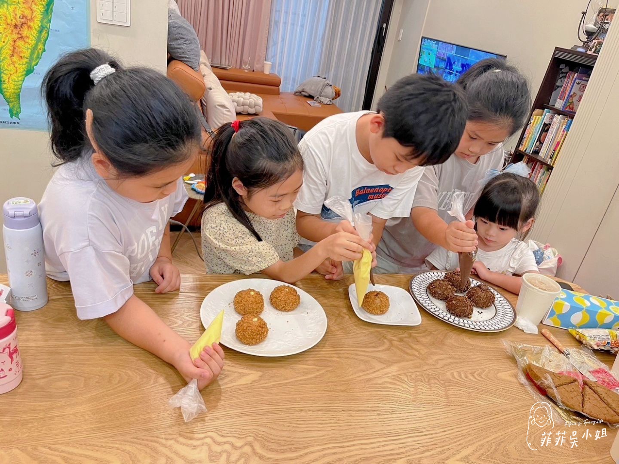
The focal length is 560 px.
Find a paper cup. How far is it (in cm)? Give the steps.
Pixel: (536, 297)
Edge pixels: (526, 319), (545, 276)
Span in pixels = sqrt((545 - 526)^2 + (319 - 276)^2) = 47 px
Actual span ≈ 10.4 cm
Depth = focal length * actual span / span in pixels = 560 * 10.4 / 47 = 123.9 cm
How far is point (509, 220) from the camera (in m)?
1.426
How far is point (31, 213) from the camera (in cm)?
94.9
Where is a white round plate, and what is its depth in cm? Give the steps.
Pixel: (278, 322)
Edge pixels: (202, 305), (323, 332)
Span in pixels = sqrt((323 - 202)^2 + (332 - 305)^2) = 124 px
Actual span ≈ 24.0 cm
Depth = focal length * actual span / span in pixels = 560 * 24.0 / 124 = 108.4 cm
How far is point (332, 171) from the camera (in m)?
1.305
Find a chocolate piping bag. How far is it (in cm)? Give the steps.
Pixel: (462, 257)
Edge pixels: (456, 190), (465, 285)
Span in pixels = sqrt((465 - 456)^2 + (285 - 190)^2) = 95 px
Actual span ≈ 21.7 cm
Depth = focal length * actual span / span in pixels = 560 * 21.7 / 95 = 127.9 cm
